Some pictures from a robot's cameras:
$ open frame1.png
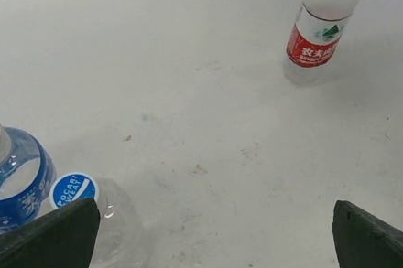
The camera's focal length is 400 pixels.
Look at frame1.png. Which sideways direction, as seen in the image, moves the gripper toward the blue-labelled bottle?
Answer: Left
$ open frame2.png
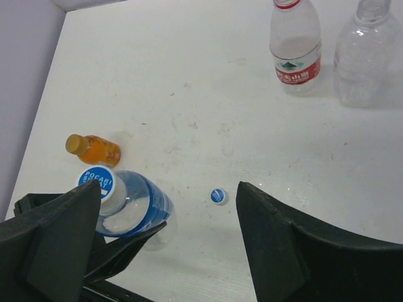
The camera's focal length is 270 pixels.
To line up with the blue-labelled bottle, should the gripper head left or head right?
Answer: Left
